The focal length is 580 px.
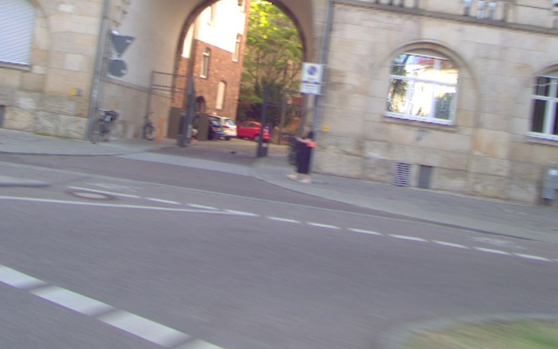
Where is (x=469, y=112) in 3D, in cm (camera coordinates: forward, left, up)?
(1868, -622, 195)

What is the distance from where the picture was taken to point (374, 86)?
18.6 m

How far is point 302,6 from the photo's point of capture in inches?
1016

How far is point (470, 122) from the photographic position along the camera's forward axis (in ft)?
61.5

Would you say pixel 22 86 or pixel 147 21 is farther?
pixel 147 21

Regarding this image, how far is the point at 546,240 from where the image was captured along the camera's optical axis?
38.8 feet

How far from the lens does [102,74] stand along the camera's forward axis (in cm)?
1863

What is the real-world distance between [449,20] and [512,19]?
2057 mm

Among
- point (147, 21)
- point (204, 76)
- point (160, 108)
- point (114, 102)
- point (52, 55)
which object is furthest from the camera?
point (204, 76)

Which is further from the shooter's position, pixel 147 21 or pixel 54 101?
pixel 147 21

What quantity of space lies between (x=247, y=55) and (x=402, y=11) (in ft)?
117

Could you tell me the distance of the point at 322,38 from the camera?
1852 centimetres

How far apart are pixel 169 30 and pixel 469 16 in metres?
14.7

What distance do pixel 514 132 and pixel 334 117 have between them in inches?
234

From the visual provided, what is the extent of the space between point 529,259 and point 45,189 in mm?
7459

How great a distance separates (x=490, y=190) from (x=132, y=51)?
13.7m

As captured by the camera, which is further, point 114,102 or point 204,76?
point 204,76

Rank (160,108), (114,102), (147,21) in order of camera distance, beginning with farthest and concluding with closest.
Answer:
(160,108)
(147,21)
(114,102)

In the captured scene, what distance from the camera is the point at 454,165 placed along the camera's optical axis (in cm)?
1874

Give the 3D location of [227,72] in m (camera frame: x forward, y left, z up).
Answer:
(47.01, 4.27, 8.08)

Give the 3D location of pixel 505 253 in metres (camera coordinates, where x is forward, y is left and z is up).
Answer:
(9.35, -3.64, -1.21)

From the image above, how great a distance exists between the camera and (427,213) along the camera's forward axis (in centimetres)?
1289

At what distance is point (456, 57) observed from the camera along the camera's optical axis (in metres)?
18.5
